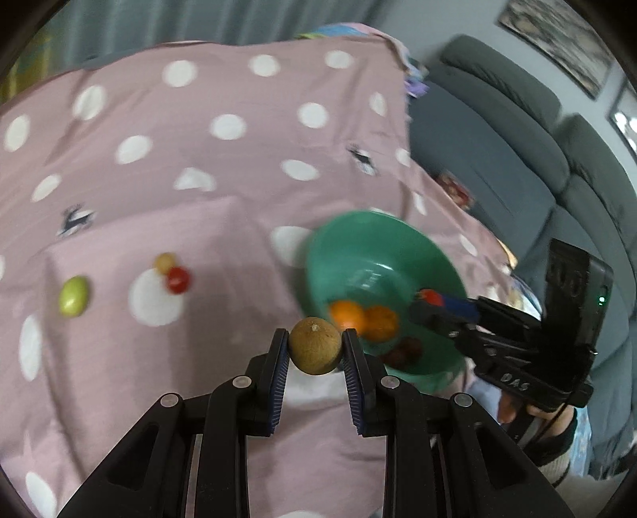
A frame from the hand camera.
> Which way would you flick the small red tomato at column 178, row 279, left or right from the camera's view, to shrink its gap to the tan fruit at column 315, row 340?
right
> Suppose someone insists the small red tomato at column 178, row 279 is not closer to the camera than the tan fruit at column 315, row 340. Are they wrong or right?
right
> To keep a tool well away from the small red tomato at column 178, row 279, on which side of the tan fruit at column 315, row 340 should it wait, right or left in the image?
right
